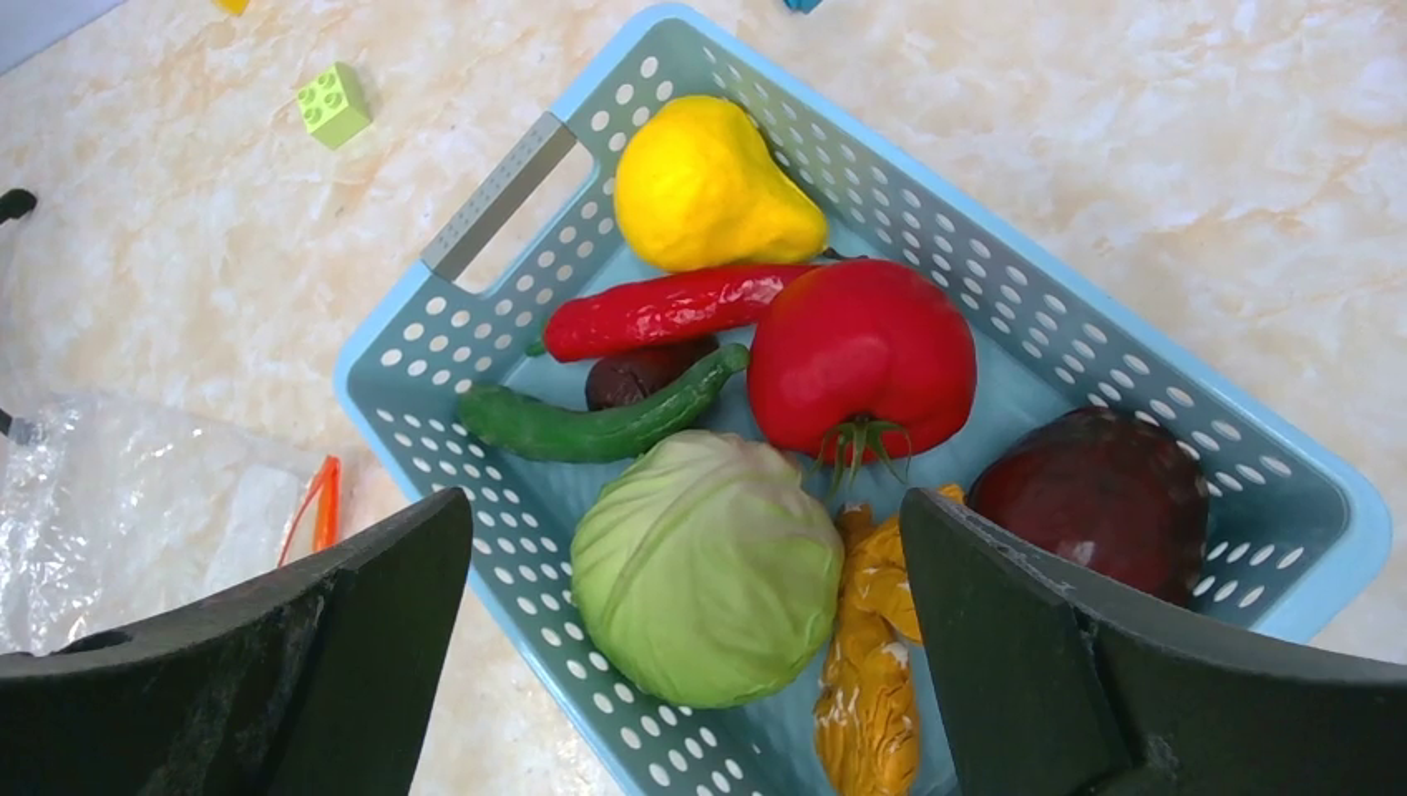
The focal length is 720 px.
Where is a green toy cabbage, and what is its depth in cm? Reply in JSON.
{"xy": [705, 546], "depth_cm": 22.9}
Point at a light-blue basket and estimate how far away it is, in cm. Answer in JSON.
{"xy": [1072, 352], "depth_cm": 24.2}
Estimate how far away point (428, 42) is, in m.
0.43
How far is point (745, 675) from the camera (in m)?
0.23
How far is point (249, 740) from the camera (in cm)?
7.4
